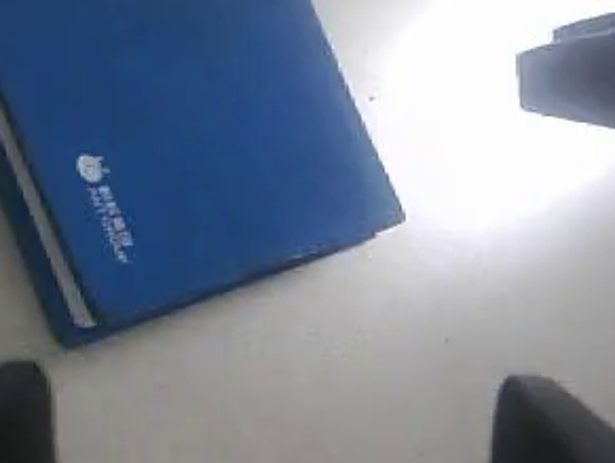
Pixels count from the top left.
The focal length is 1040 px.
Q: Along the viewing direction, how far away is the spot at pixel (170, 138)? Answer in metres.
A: 0.357
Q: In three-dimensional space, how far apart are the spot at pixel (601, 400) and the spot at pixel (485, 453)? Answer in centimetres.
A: 13.8
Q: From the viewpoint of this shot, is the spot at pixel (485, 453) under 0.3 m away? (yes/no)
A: no
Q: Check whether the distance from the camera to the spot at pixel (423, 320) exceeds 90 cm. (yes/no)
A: no
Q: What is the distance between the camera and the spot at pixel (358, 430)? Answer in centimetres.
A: 41.0
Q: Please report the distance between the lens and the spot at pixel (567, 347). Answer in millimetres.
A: 576
